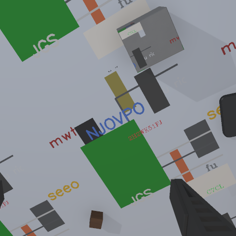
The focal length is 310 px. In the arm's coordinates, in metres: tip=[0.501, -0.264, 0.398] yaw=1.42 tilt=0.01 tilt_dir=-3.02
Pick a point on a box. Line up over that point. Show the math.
Box: pixel (150, 38)
Where the gripper would land: (97, 70)
Error right in the image ≈ 0.075 m
Error up in the image ≈ 0.055 m
Image right, in the arm's axes = (cos(yaw), sin(yaw)) = (cos(1.42), sin(1.42)) = (0.150, 0.989)
Image up, in the arm's axes = (-sin(yaw), cos(yaw)) = (-0.989, 0.150)
Move = error right · image right + error up · image up = 0.075 · (0.150, 0.989) + 0.055 · (-0.989, 0.150) = (-0.043, 0.082) m
Goal = tip + move = (0.501, -0.264) + (-0.043, 0.082) = (0.458, -0.182) m
Distance to move = √((-0.043)² + 0.082²) = 0.093 m
Lined up already (within 0.02 m)? 0.093 ≥ 0.02, so no
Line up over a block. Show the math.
Block: pixel (96, 219)
Where the gripper would land: (97, 70)
Error right in the image ≈ -0.005 m
Error up in the image ≈ -0.274 m
Image right, in the arm's axes = (cos(yaw), sin(yaw)) = (cos(1.42), sin(1.42)) = (0.150, 0.989)
Image up, in the arm's axes = (-sin(yaw), cos(yaw)) = (-0.989, 0.150)
Move = error right · image right + error up · image up = -0.005 · (0.150, 0.989) + (-0.274) · (-0.989, 0.150) = (0.270, -0.046) m
Goal = tip + move = (0.501, -0.264) + (0.270, -0.046) = (0.771, -0.310) m
Distance to move = √(0.270² + (-0.046)²) = 0.274 m
Lined up already (within 0.02 m)? 0.274 ≥ 0.02, so no
